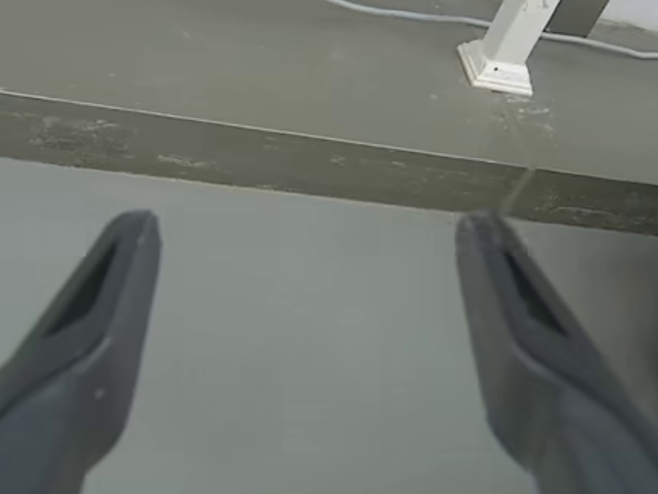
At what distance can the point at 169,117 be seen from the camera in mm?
631

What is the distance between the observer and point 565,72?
0.875 meters

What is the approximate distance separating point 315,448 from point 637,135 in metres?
0.511

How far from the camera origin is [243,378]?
0.577 metres

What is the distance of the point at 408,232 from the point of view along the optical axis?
0.731 m

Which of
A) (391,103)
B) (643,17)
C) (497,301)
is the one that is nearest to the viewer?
(497,301)

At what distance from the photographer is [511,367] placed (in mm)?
85

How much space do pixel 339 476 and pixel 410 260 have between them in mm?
228

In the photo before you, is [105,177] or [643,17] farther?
[643,17]

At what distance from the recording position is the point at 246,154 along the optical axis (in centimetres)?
67.2

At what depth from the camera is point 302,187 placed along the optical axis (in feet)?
2.325

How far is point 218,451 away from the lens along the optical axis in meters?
0.534

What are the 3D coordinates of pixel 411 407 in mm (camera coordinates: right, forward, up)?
(64, 606, -125)

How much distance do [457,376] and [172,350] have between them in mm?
235

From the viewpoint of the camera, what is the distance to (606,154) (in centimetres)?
78.4

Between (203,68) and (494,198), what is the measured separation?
12.27 inches

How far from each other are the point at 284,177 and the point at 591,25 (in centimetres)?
52.1

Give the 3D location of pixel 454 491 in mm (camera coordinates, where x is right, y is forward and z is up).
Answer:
(91, 568, -178)

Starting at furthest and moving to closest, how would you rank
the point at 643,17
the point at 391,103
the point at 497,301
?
1. the point at 643,17
2. the point at 391,103
3. the point at 497,301

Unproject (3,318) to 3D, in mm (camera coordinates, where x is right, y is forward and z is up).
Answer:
(-241, 548, -53)

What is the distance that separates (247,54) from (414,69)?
183mm

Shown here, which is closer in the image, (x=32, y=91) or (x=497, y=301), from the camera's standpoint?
(x=497, y=301)
